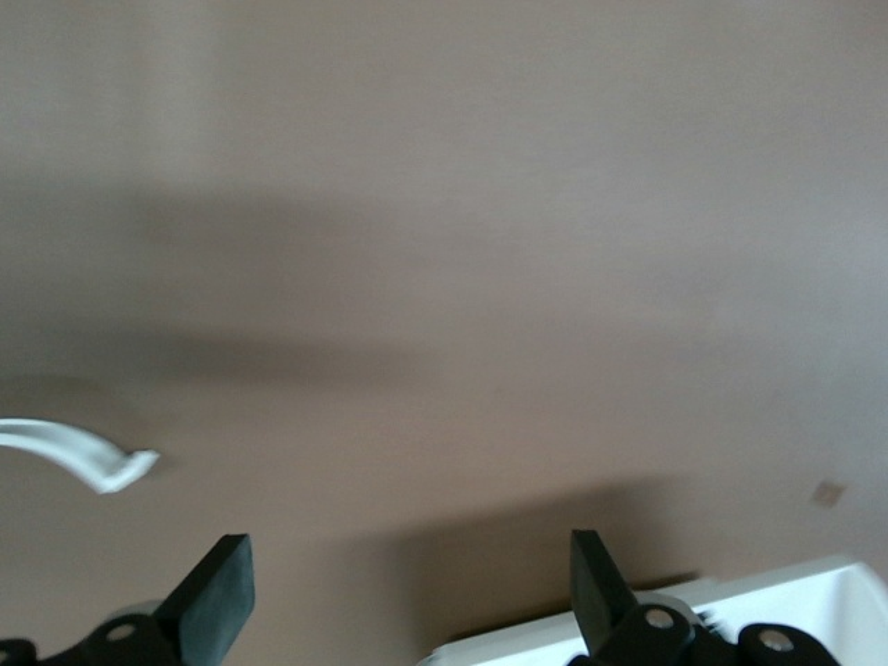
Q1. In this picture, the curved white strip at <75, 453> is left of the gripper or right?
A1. left

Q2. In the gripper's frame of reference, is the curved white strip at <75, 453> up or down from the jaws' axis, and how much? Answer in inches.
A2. down 1.1 in

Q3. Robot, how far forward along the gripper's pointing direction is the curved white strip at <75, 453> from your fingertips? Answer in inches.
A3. roughly 7.1 in

